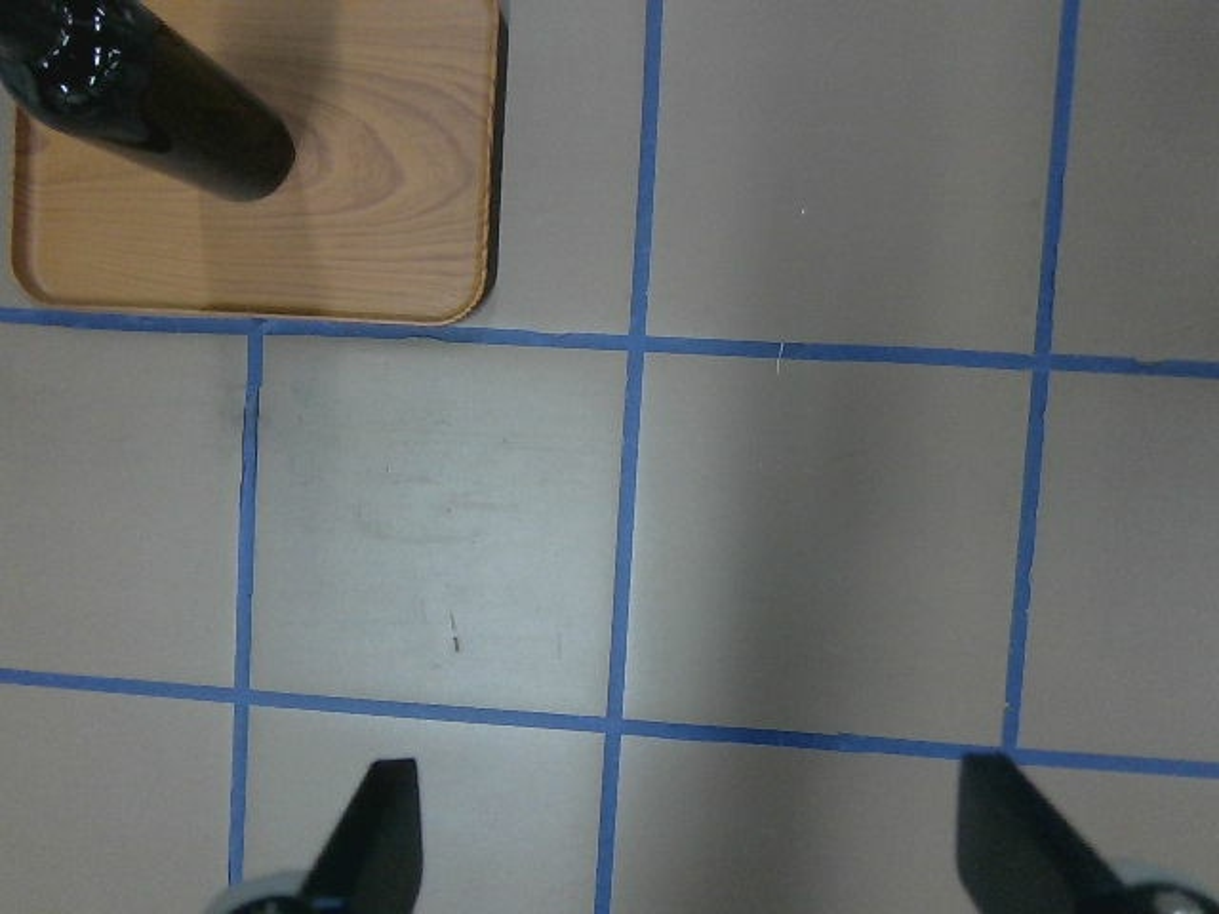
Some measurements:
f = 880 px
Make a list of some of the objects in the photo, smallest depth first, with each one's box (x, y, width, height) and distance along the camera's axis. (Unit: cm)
dark glass bottle: [0, 0, 295, 200]; 39.1 cm
brown wooden tray: [11, 0, 490, 324]; 54.5 cm

